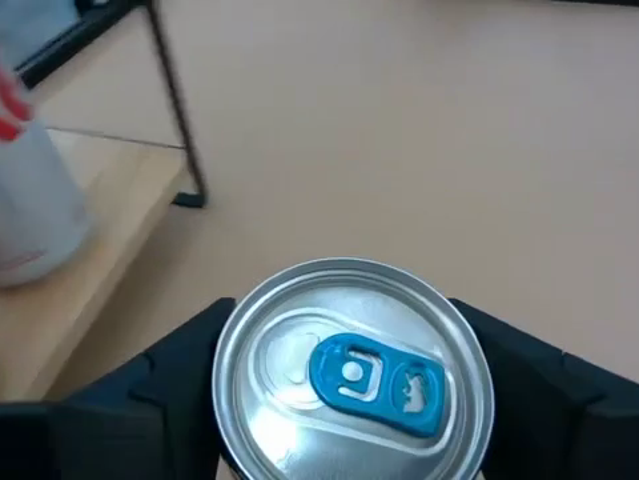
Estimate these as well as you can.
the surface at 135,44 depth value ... 49.0 cm
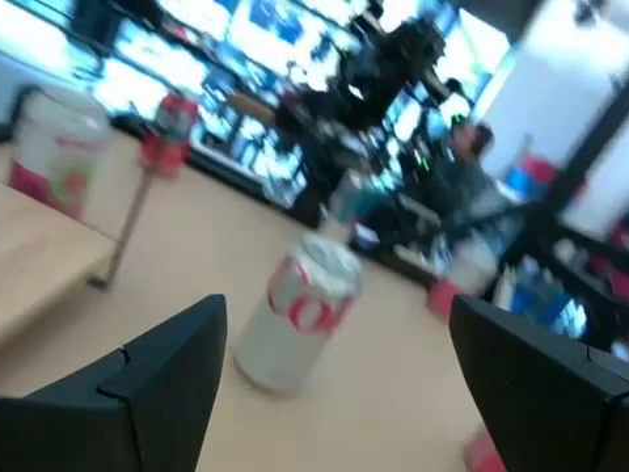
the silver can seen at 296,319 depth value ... 32.9 cm
